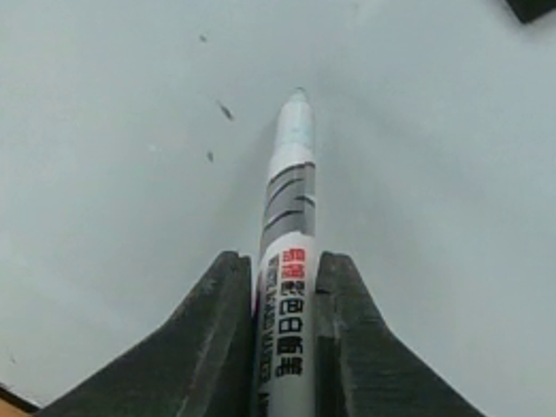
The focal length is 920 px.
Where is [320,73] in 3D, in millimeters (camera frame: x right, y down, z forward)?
(11, -33, 220)

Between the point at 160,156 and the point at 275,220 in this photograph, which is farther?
the point at 160,156

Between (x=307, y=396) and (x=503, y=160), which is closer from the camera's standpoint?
(x=307, y=396)

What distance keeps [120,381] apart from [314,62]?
0.14m

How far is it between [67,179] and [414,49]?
10.4 centimetres

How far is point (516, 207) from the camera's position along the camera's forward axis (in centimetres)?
21.7

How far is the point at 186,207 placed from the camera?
0.25m

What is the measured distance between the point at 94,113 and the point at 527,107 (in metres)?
0.11

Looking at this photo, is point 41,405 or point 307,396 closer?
point 307,396

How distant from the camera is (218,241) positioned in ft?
0.82

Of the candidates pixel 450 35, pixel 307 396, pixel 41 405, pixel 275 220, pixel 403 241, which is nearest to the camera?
pixel 307 396

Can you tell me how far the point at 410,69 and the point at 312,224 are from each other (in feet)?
0.22

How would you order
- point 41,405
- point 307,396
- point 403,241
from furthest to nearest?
point 41,405
point 403,241
point 307,396

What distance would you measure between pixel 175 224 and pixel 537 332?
0.10 meters

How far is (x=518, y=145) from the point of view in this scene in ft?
0.69

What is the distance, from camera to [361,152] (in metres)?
0.22

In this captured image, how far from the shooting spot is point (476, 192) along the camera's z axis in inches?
8.63

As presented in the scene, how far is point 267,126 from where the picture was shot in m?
0.23

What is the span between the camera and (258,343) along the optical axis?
0.12m

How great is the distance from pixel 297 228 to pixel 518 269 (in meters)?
0.09

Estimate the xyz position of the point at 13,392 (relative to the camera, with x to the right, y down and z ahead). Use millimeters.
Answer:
(-84, 58, 299)

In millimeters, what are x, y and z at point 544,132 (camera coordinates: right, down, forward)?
(62, -18, 208)

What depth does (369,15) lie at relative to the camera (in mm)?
210
